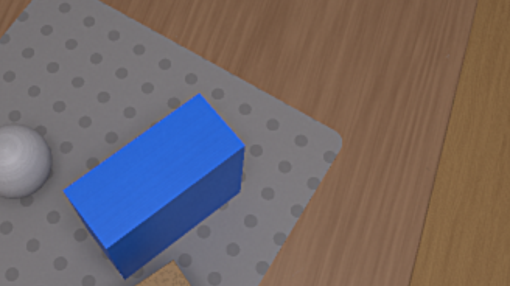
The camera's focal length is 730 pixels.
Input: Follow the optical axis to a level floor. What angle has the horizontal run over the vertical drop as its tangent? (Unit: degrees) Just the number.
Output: 22
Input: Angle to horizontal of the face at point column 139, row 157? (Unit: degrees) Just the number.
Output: 0
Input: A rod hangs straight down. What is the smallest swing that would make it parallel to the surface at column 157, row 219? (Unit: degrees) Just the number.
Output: 1
